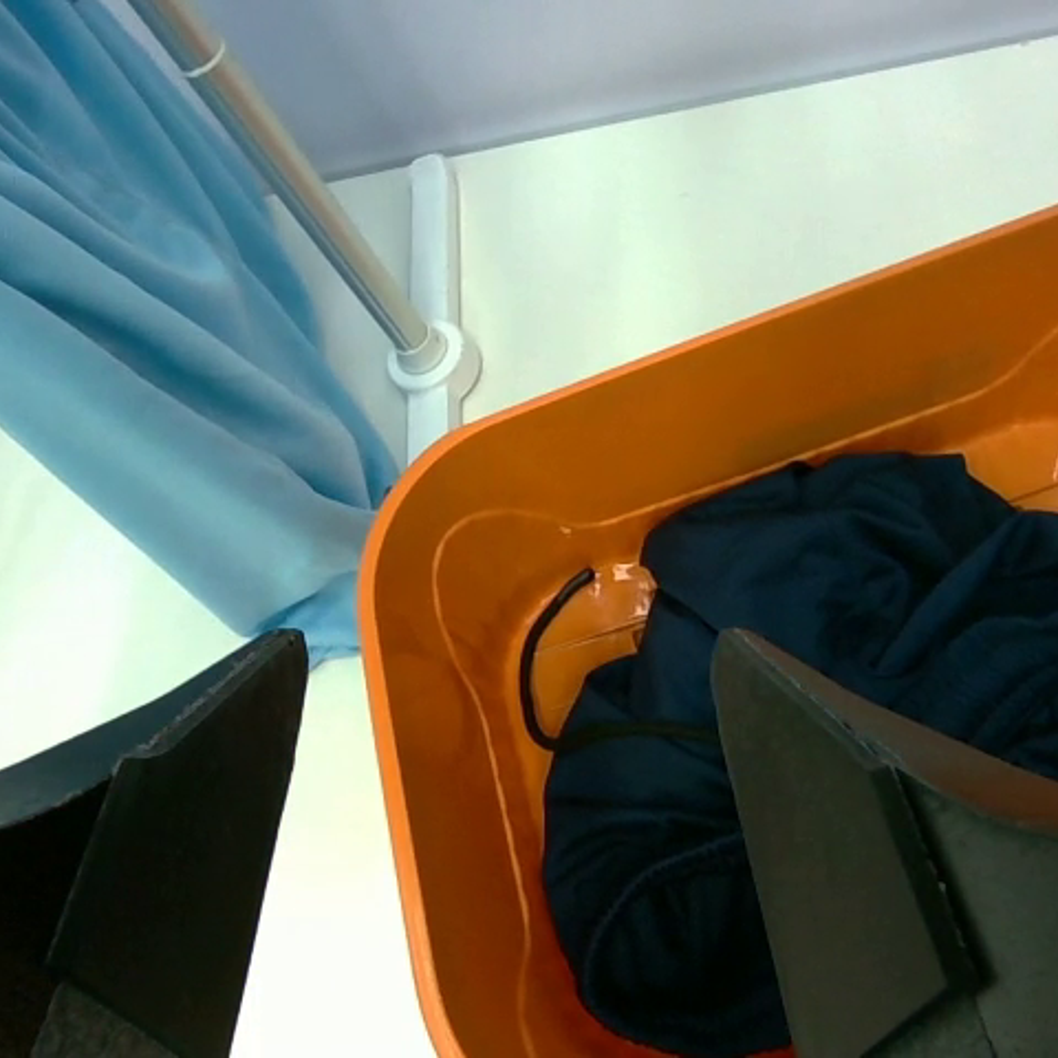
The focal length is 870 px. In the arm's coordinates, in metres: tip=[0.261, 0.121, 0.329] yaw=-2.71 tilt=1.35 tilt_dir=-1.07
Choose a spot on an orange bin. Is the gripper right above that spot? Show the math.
Orange bin: pixel (1043, 347)
Spot straight below the gripper: (697, 838)
Error right in the image ≈ 0.179 m
Error up in the image ≈ 0.200 m
Image right, in the arm's axes = (cos(yaw), sin(yaw)) = (cos(-2.71), sin(-2.71)) = (-0.908, -0.418)
Image up, in the arm's axes = (-sin(yaw), cos(yaw)) = (0.418, -0.908)
Move = error right · image right + error up · image up = 0.179 · (-0.908, -0.418) + 0.200 · (0.418, -0.908) = (-0.079, -0.256) m
Goal = tip + move = (0.261, 0.121) + (-0.079, -0.256) = (0.182, -0.135) m
Length of the move = √((-0.079)² + (-0.256)²) = 0.268 m
Lined up (within 0.02 m)? 0.268 ≥ 0.02, so no
